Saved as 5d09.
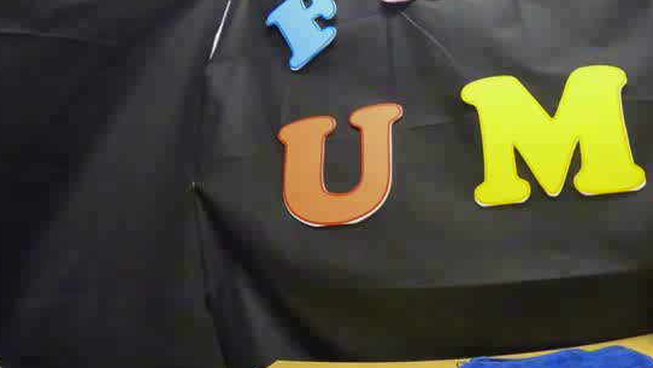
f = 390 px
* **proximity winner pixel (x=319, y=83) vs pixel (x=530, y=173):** pixel (x=530, y=173)
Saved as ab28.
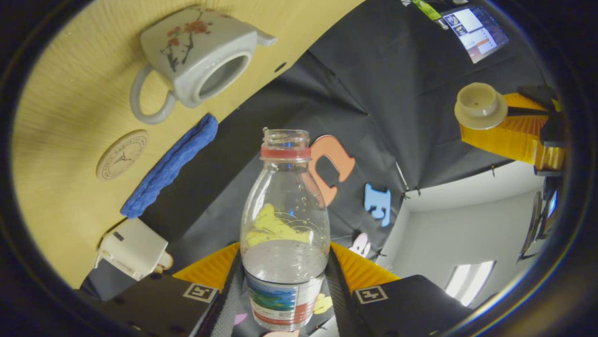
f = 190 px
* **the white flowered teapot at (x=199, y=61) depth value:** 72 mm
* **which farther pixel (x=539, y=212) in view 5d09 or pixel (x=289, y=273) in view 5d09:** pixel (x=289, y=273) in view 5d09
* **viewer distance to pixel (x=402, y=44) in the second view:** 658 mm
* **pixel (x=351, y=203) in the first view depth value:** 822 mm
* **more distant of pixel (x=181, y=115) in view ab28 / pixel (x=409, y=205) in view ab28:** pixel (x=409, y=205) in view ab28
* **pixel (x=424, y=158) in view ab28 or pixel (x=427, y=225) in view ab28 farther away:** pixel (x=427, y=225) in view ab28
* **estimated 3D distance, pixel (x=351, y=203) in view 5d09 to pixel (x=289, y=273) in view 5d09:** 224 mm
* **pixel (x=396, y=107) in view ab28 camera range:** 1003 mm
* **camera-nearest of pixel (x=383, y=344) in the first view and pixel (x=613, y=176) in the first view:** pixel (x=613, y=176) in the first view
